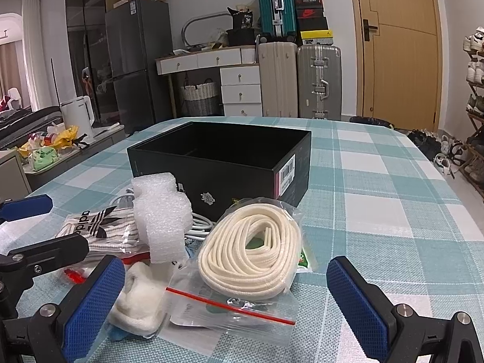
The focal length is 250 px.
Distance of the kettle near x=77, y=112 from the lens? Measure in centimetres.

102.8 cm

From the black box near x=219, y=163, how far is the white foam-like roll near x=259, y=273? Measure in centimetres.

9.6 cm

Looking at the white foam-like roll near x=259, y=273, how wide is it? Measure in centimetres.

6.1 cm

